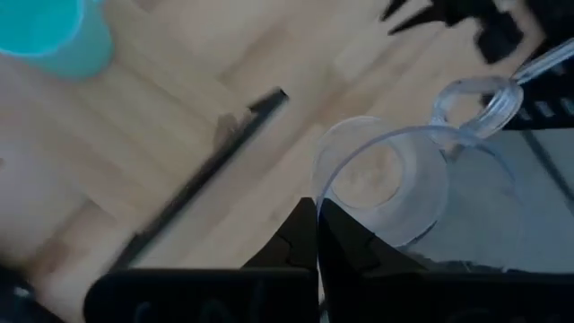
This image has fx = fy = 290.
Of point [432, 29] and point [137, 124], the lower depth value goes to point [137, 124].
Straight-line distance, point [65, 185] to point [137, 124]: 0.122 metres.
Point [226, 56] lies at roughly 0.396 metres from the camera.
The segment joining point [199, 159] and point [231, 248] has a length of 0.143 metres.
